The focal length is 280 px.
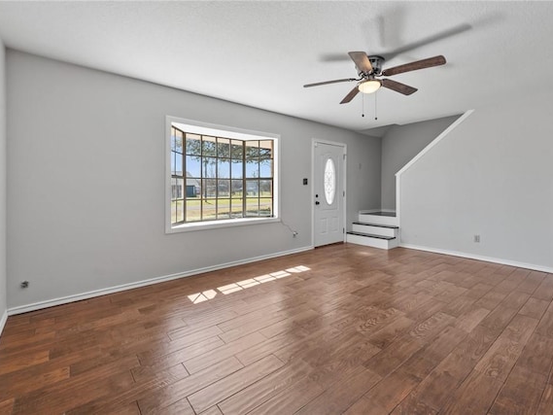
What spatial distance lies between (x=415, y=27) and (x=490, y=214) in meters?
3.56

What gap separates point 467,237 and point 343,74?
3.59 metres

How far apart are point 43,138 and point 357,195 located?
220 inches

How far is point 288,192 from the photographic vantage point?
5093 millimetres

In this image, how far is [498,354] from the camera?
2.01 meters

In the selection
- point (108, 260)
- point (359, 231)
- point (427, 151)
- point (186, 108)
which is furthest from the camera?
point (359, 231)

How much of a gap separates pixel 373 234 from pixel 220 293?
388 cm

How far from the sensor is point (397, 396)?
161cm

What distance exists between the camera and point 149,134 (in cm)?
348

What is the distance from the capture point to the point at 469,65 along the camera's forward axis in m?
3.04

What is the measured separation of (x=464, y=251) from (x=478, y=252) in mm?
214

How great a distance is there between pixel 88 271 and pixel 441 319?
12.0 ft

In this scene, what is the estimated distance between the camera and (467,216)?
476 centimetres

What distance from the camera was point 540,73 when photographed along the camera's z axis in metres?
3.26

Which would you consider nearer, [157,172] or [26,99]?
[26,99]

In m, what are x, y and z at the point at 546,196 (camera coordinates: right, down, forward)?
(3.86, -0.15, 3.98)

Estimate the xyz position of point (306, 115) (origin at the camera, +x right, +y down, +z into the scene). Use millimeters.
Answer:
(539, -1653, 4995)

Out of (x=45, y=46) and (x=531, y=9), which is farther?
(x=45, y=46)

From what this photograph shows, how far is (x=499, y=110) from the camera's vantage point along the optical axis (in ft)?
14.3

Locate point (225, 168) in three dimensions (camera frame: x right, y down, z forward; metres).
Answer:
(-0.85, -0.65, 4.70)

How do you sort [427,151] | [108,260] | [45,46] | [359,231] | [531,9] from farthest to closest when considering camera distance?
[359,231] → [427,151] → [108,260] → [45,46] → [531,9]

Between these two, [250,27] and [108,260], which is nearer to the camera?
[250,27]

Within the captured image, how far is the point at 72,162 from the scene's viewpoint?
2978mm
